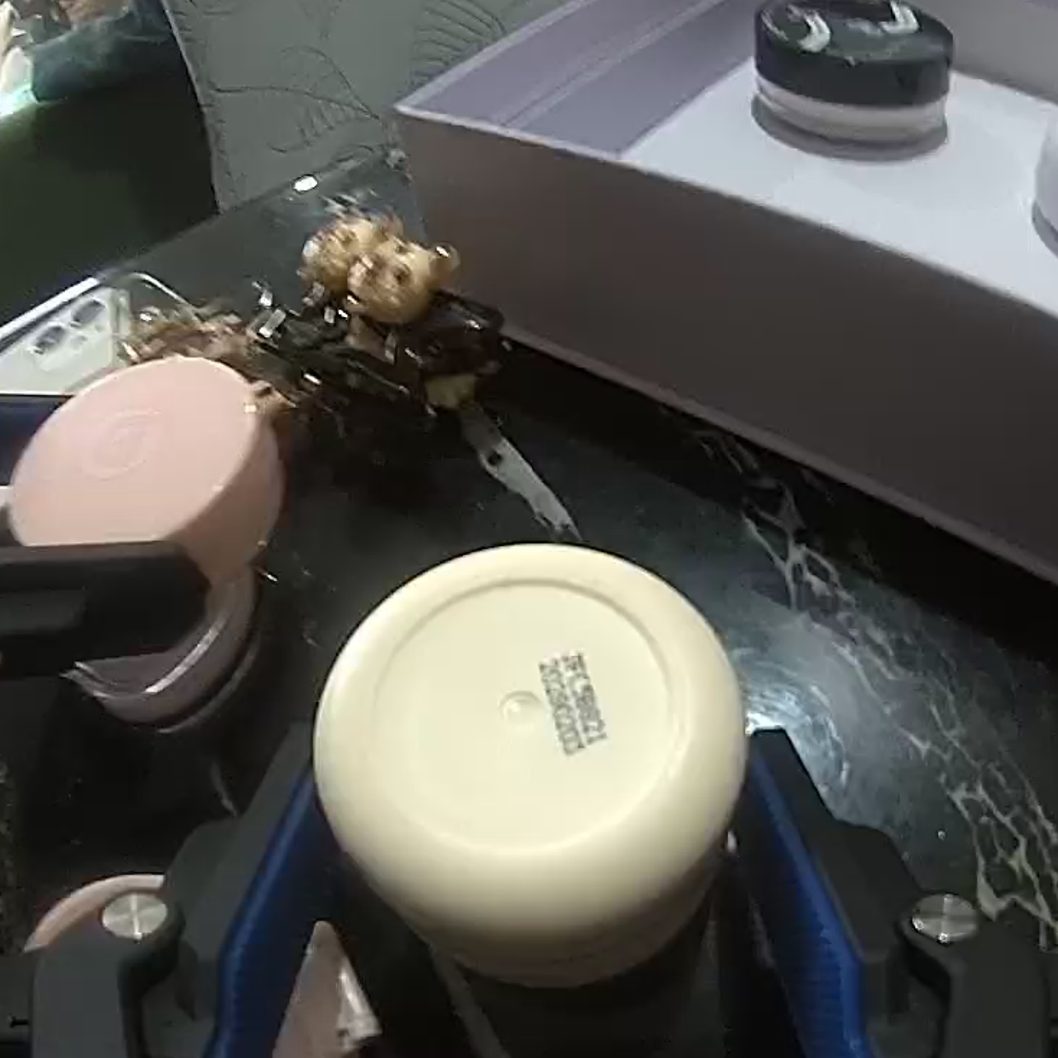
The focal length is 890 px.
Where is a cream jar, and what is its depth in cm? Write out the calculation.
Pixel: (531, 741)
Edge pixels: (321, 697), (730, 822)
Size in the image = √((730 − 321)² + (822 − 697)²) = 428 px
Real size ≈ 5.1 cm
Distance from the camera = focal length × real size ÷ size in the image = 890 × 5.1 ÷ 428 = 10.6 cm
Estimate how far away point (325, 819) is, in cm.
10.6
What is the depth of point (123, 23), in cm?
75.7
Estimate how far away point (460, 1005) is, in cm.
12.6
